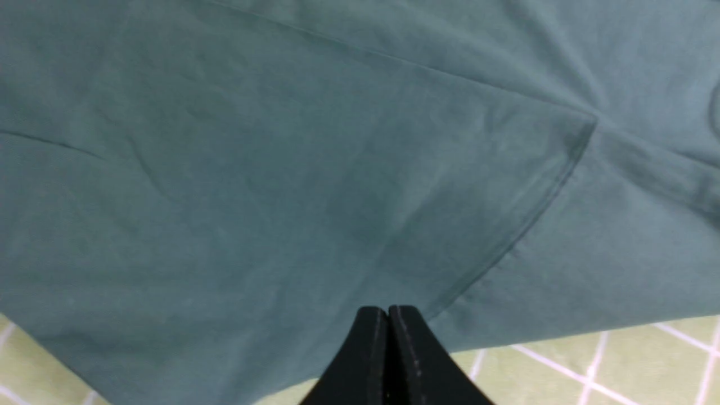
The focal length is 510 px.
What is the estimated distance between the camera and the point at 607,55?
27.9 cm

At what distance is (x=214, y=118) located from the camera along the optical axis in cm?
25.7

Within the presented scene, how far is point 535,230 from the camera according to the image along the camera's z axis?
24.7cm

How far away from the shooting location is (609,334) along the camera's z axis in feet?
0.771

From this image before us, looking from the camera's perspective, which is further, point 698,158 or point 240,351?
point 698,158

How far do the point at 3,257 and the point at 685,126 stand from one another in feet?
1.119

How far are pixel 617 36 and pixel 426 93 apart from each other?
114mm

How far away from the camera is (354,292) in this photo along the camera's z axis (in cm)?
23.5

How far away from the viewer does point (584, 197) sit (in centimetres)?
25.4

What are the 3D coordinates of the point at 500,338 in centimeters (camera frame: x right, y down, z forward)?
(5.9, 5.8, 23.2)

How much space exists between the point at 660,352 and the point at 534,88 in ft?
0.466

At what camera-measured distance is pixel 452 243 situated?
0.799ft

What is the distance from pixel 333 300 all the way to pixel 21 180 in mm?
159

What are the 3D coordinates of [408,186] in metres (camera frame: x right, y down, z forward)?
(0.018, -0.012, 0.251)

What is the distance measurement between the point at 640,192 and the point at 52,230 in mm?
284

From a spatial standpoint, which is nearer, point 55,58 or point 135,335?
point 135,335

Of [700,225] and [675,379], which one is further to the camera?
[700,225]

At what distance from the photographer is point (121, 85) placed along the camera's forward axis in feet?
0.853

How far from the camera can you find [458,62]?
0.892ft

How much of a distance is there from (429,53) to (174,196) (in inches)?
5.88

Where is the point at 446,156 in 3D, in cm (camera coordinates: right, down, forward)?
(3.8, -2.8, 25.6)
